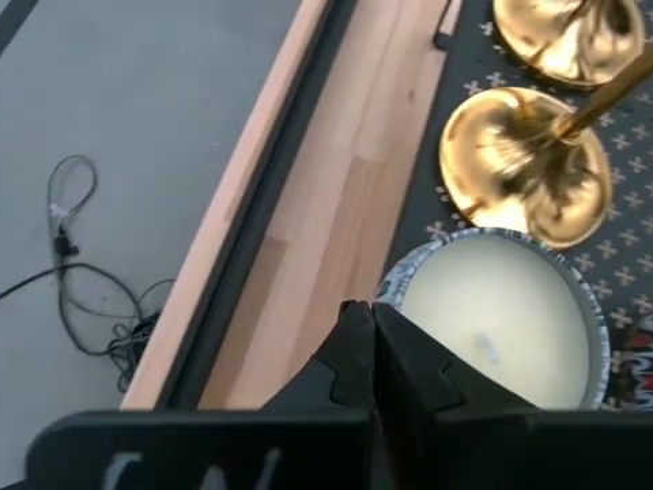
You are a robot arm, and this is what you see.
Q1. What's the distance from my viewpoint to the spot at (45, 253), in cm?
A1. 109.3cm, roughly.

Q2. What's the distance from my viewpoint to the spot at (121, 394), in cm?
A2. 101.5cm, roughly.

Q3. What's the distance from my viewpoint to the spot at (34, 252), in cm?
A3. 109.3cm, roughly.

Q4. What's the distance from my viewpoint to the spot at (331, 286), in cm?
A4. 28.5cm, roughly.

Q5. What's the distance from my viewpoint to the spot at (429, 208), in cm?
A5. 15.7cm, roughly.

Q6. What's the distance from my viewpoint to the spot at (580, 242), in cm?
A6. 16.0cm, roughly.

